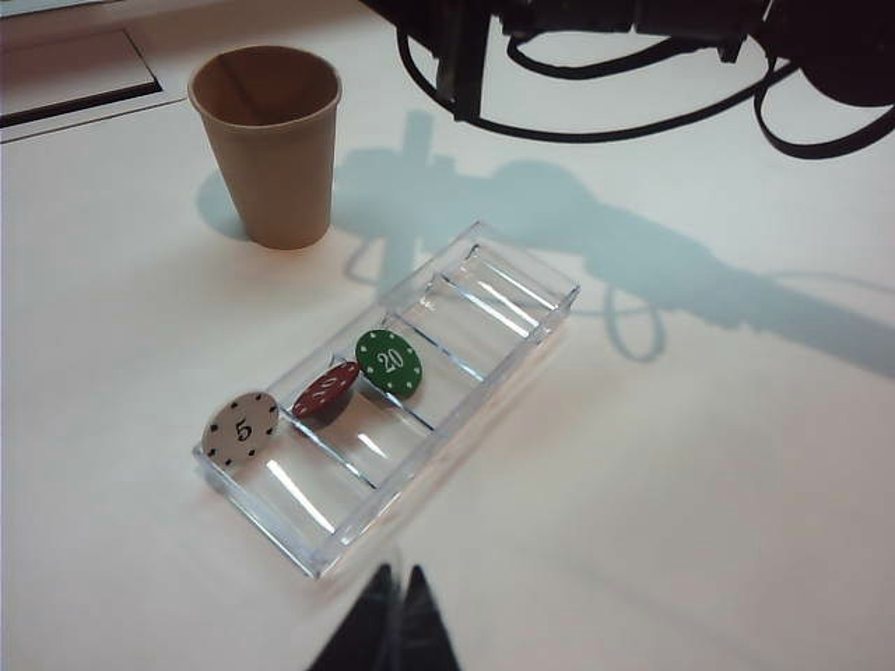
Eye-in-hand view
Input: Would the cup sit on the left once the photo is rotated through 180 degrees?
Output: No
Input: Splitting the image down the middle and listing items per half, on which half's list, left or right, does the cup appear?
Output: Left
